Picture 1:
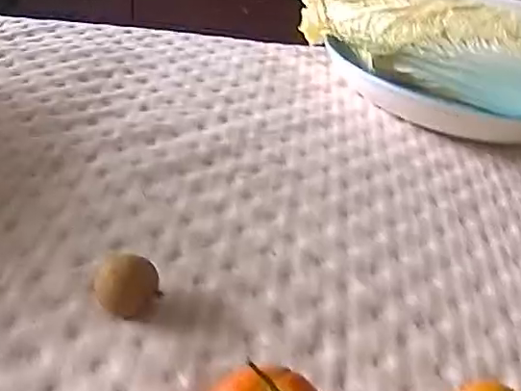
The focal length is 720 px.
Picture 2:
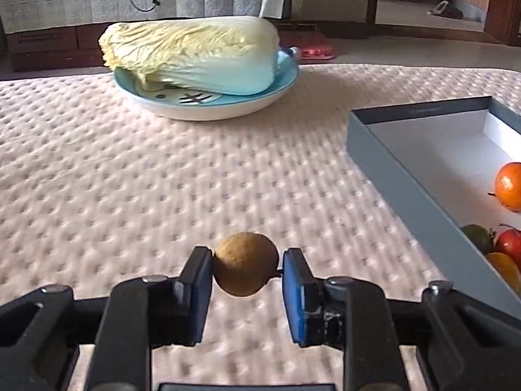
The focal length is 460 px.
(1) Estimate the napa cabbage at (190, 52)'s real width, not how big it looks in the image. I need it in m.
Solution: 0.076
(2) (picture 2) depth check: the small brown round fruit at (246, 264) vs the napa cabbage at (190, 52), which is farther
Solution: napa cabbage
